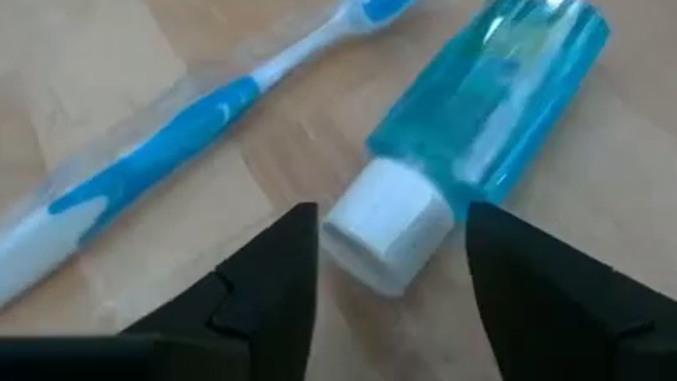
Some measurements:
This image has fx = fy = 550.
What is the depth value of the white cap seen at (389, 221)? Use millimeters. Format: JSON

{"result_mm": 108}

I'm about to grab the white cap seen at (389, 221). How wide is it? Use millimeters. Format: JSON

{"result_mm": 22}

